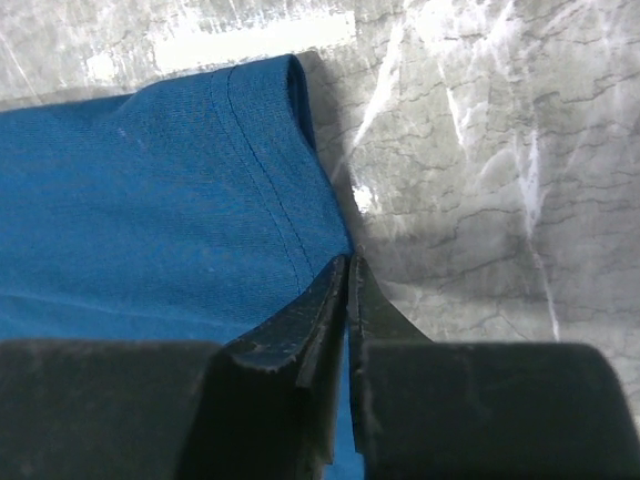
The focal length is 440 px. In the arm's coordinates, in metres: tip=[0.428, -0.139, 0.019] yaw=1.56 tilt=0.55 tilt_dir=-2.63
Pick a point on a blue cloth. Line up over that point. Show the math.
Blue cloth: pixel (169, 210)
Spot straight below the gripper: (352, 260)
Error right in the picture ≈ -0.070 m
Error up in the picture ≈ 0.013 m
Picture right, in the arm's axes = (cos(yaw), sin(yaw)) = (cos(1.56), sin(1.56)) = (0.011, 1.000)
Picture up, in the arm's axes = (-sin(yaw), cos(yaw)) = (-1.000, 0.011)
Move = error right * picture right + error up * picture up = -0.070 * (0.011, 1.000) + 0.013 * (-1.000, 0.011) = (-0.014, -0.070) m
Goal = tip + move = (0.428, -0.139) + (-0.014, -0.070) = (0.414, -0.209) m
Length of the move = sqrt((-0.014)^2 + (-0.070)^2) = 0.071 m
Lined up to begin with (within 0.02 m)? 0.071 >= 0.02, so no
